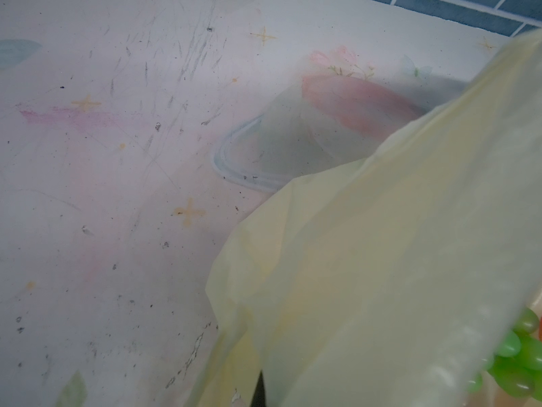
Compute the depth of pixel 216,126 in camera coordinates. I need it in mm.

About 219 millimeters from the camera.

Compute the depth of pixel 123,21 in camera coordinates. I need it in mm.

About 250 millimeters from the camera.

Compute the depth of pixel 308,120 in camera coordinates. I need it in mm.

About 233 millimeters from the camera.

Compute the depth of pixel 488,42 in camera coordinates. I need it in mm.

About 321 millimeters from the camera.

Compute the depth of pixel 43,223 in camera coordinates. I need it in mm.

About 174 millimeters from the camera.

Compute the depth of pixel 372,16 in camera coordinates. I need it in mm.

About 306 millimeters from the camera.

